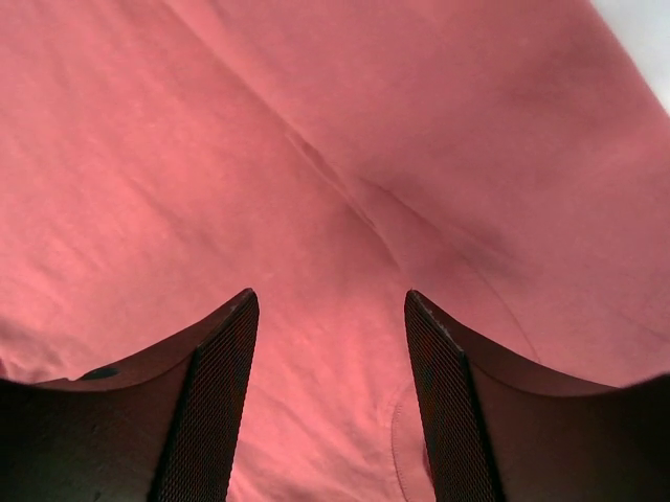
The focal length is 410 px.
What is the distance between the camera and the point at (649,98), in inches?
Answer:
6.3 in.
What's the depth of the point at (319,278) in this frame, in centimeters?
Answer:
20.5 cm.
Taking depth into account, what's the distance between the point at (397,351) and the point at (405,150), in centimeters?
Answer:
10.2 cm.
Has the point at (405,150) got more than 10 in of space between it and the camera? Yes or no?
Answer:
No.
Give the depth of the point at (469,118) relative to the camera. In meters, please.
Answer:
0.168 m.
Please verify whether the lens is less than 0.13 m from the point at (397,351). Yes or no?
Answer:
No.
